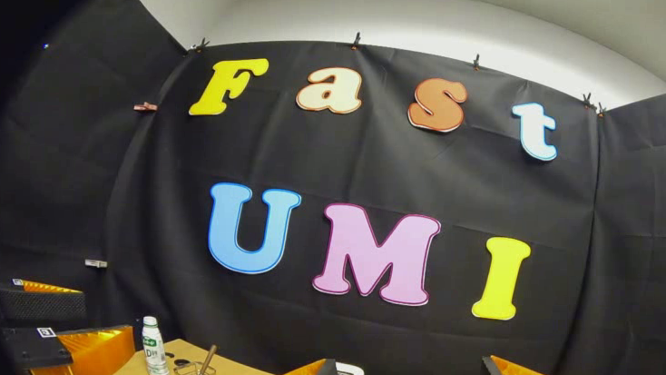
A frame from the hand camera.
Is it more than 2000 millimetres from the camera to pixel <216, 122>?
no
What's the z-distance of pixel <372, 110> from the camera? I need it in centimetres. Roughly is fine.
about 110 centimetres
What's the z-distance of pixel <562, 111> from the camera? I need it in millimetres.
about 1040 millimetres
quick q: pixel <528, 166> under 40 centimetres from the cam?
no
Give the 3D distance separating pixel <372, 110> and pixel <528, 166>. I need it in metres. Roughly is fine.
about 0.67 metres
